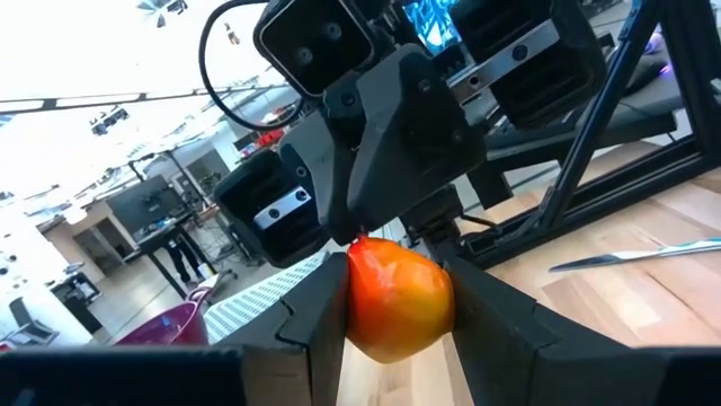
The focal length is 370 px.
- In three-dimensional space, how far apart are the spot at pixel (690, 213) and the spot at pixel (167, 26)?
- 4931 millimetres
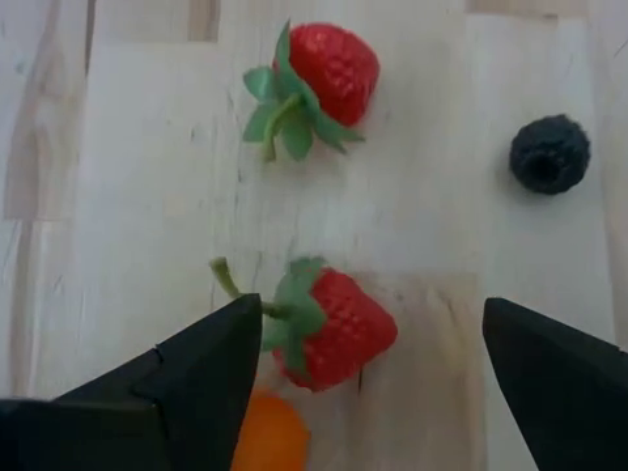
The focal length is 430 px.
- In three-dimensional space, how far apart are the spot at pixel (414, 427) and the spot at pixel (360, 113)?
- 95 millimetres
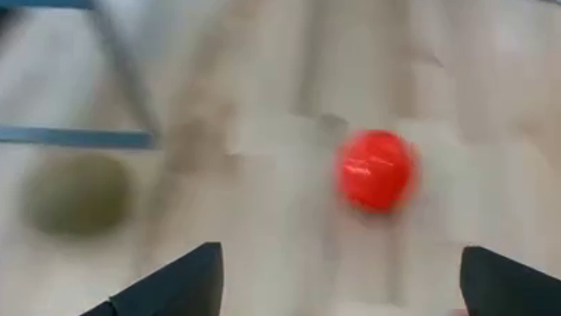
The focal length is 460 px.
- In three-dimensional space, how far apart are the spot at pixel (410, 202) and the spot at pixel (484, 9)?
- 246 millimetres
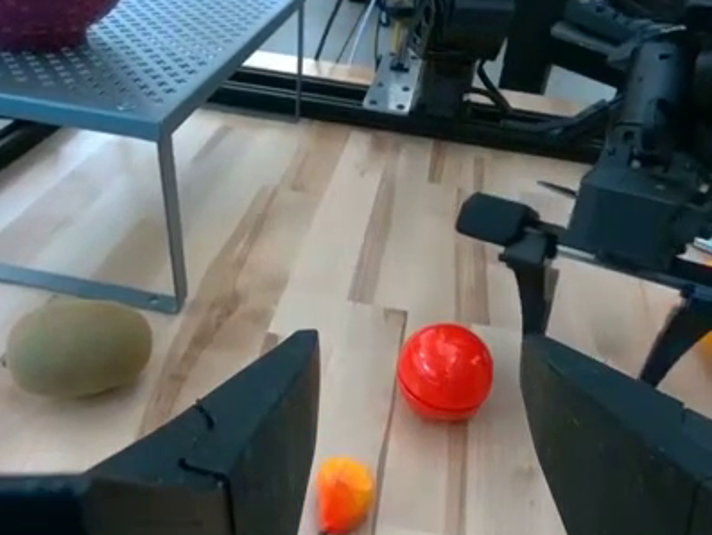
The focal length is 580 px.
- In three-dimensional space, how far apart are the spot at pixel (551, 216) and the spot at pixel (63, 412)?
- 410 millimetres
